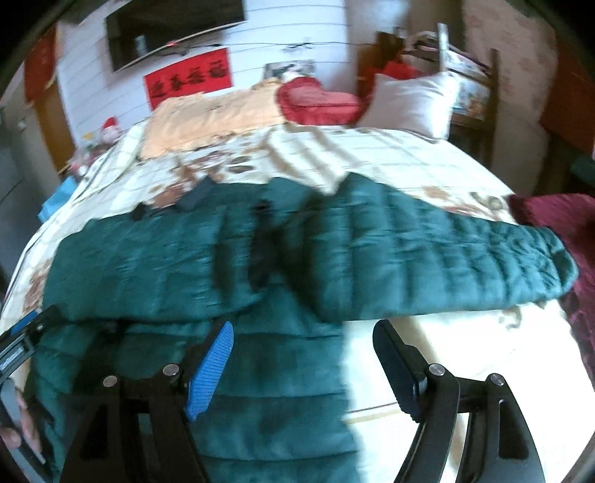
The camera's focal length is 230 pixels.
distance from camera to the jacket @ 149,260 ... 207 millimetres
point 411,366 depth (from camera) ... 71 millimetres
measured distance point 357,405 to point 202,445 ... 117 millimetres
